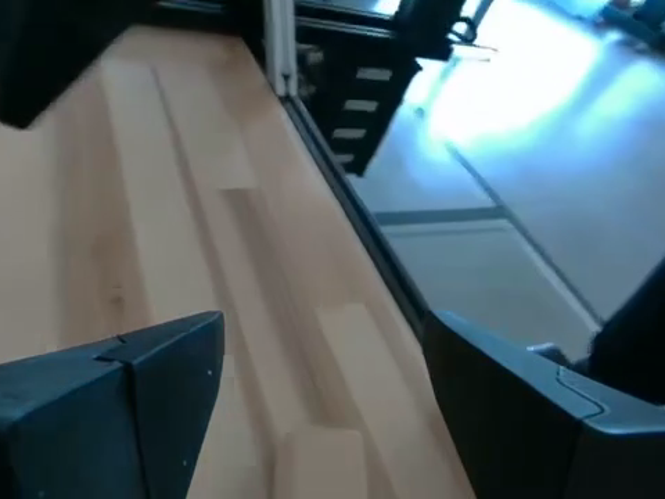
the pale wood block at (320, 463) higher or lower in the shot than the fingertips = lower
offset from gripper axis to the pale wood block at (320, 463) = 1 cm right / 10 cm down
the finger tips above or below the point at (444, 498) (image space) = above
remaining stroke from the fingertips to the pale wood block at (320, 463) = 5 cm
